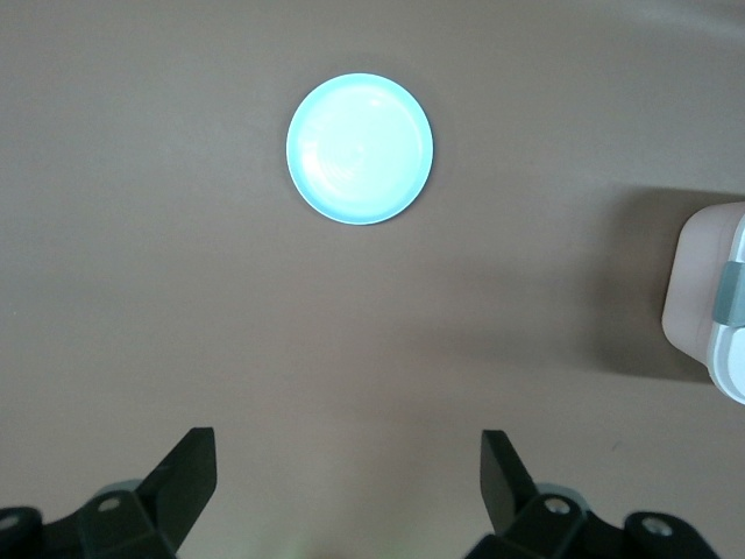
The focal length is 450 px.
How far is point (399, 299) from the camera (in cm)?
62.0
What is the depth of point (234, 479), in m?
0.67
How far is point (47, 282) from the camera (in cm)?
63.0
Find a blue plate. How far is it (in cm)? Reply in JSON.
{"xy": [360, 149], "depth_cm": 58.1}
